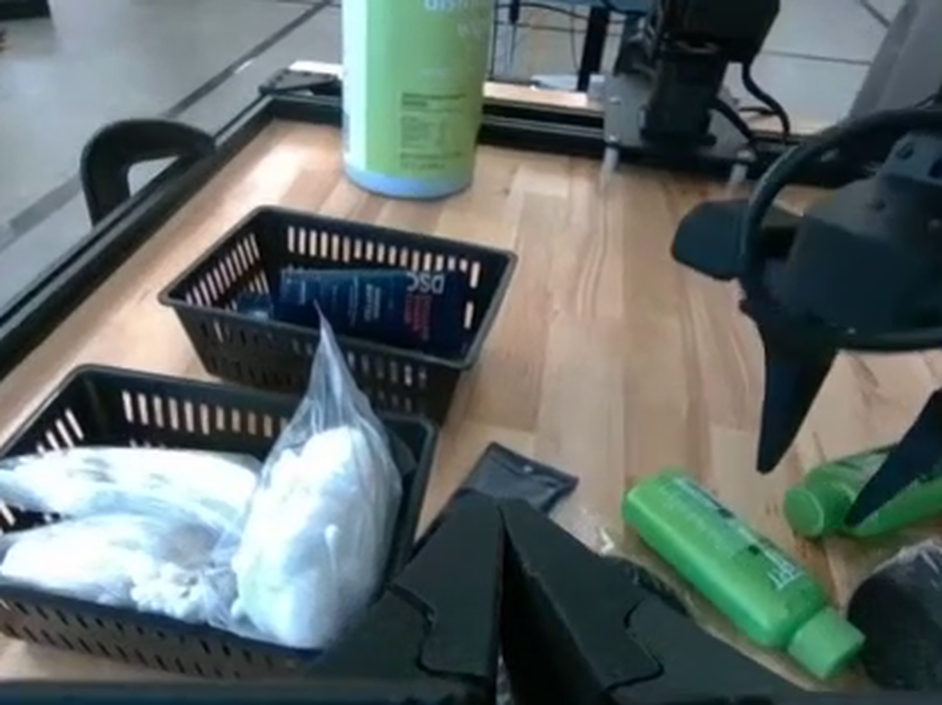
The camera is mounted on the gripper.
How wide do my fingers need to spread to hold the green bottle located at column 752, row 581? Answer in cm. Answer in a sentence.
The width across the green bottle located at column 752, row 581 works out to 3.4 cm.
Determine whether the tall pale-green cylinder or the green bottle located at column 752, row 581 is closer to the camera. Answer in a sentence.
Comparing the tall pale-green cylinder with the green bottle located at column 752, row 581, the nearer to the camera is the green bottle.
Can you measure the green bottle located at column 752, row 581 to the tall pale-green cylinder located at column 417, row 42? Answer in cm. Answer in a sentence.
distance from the green bottle located at column 752, row 581 to the tall pale-green cylinder located at column 417, row 42 is roughly 40.4 cm
